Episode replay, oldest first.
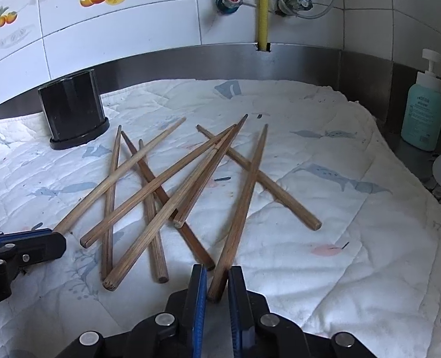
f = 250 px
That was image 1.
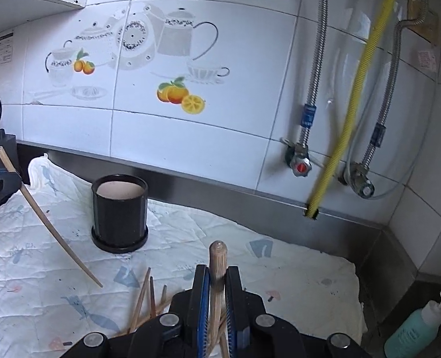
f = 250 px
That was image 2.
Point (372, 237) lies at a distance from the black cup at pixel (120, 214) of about 20.5 inches.
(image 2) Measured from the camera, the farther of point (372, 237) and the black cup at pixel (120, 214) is point (372, 237).
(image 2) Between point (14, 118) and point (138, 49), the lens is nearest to point (138, 49).
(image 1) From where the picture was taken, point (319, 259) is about 5.3 inches away.
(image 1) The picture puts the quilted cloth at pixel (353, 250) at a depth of 5.4 inches.
